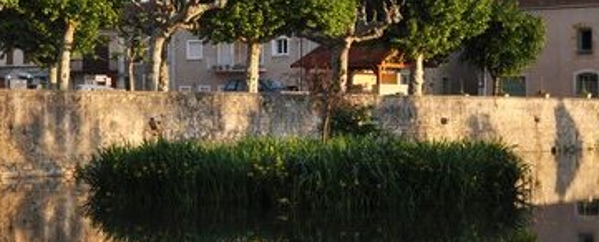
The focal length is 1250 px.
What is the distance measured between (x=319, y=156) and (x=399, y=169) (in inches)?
57.0

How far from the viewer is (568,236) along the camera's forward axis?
19510mm

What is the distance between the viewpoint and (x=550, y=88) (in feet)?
195

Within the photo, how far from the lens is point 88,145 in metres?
32.7

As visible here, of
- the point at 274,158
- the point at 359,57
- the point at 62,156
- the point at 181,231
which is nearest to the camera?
the point at 181,231

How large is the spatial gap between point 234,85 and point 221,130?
26.3m

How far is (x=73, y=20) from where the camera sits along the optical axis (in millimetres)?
38699

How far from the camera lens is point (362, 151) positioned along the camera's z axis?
22650 millimetres

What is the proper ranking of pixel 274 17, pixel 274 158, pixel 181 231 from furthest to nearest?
pixel 274 17, pixel 274 158, pixel 181 231

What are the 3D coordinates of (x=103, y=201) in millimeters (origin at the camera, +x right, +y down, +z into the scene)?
(-3815, 1568, 24209)

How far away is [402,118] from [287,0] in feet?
18.3

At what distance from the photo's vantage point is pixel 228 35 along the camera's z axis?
40613 millimetres

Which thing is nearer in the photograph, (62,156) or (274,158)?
(274,158)

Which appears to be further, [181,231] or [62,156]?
[62,156]

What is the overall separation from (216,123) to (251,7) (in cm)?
548

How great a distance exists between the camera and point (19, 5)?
3749 cm

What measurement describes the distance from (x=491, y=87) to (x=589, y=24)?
5320 mm

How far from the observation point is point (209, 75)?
216 ft

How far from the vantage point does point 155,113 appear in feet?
114

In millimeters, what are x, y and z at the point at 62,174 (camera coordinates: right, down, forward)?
(-6108, 1389, 31947)

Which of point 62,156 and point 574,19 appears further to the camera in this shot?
point 574,19

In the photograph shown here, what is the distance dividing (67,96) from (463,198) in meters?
13.4

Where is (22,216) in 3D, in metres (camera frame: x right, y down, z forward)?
(-4.96, 1.71, 22.19)
